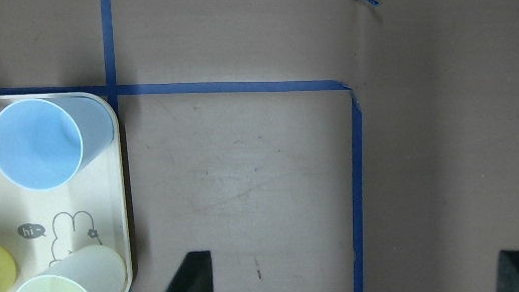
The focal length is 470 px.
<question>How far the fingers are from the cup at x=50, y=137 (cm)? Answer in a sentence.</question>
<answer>From the end effector fingertips to the cup at x=50, y=137 it is 39.5cm.</answer>
